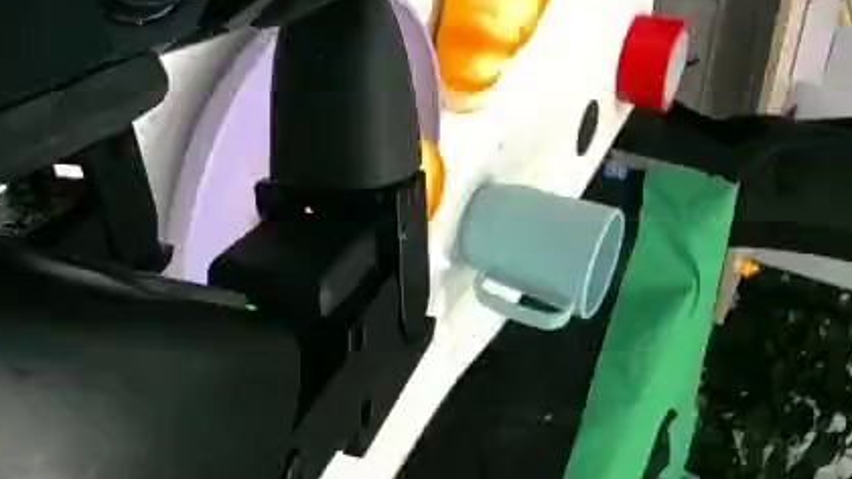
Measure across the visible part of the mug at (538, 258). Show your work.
Real span: about 11.2 cm
Edges: (459, 238), (610, 277)
Apparent span = sqrt((610 - 459)^2 + (277 - 238)^2) = 156 px
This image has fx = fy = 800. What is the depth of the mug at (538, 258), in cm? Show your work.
Distance from the camera = focal length * real span / apparent span = 800 * 11.2 / 156 = 57.4 cm
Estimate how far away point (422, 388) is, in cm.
56.8
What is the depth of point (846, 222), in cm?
130.1
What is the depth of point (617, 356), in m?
0.995
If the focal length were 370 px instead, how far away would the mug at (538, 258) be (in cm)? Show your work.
Distance from the camera = focal length * real span / apparent span = 370 * 11.2 / 156 = 26.6 cm
